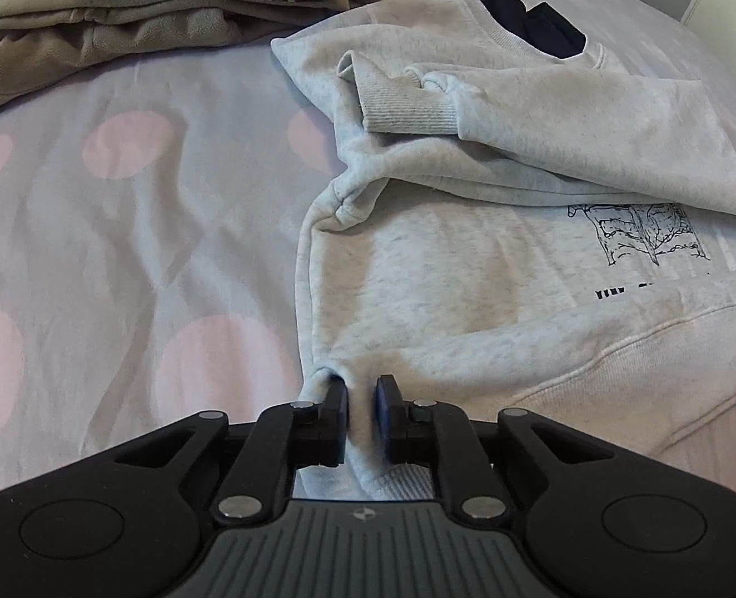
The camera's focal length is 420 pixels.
depth at the surface at [587, 189]: 10.0 inches.
sensor-to-surface at [640, 416] distance: 6.6 inches.
Euclidean the surface at [31, 420]–the surface at [562, 50]: 21.5 inches.
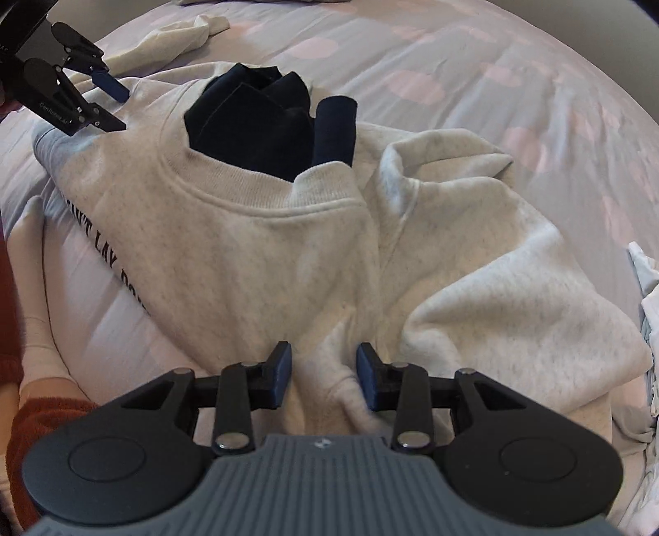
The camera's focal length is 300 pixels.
depth at the surface at [212, 365]: 5.9 inches.
sensor-to-surface at [405, 71] distance: 11.8 inches.
Euclidean the surface at [342, 19]–the surface at [178, 49]: 10.2 inches.
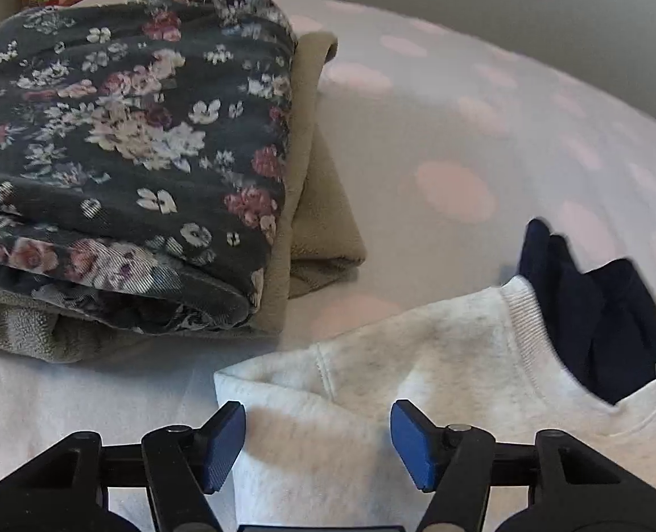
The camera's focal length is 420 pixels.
depth at the surface at [82, 57]: 7.9 inches.
sensor-to-surface at [357, 315] distance: 9.6 inches.
Euclidean the surface at [82, 57]–the surface at [504, 323]: 11.3 inches.
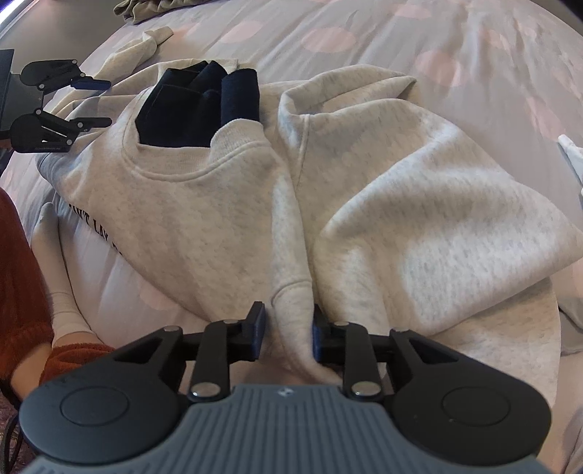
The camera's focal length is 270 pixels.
depth at the surface at [141, 306]: 8.7 inches.
sensor-to-surface at [257, 255] distance: 6.0 inches.
Euclidean the surface at [226, 47]–the surface at [174, 403]: 16.2 inches.
